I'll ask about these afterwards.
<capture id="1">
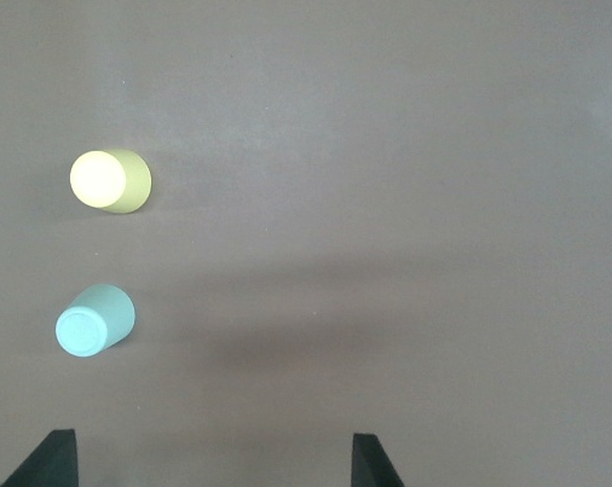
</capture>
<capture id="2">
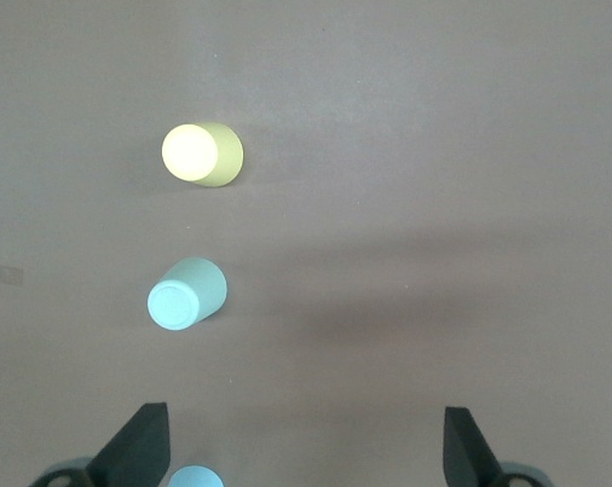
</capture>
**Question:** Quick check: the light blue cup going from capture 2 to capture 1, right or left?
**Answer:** left

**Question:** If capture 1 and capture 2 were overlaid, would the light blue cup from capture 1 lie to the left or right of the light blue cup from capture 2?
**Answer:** left

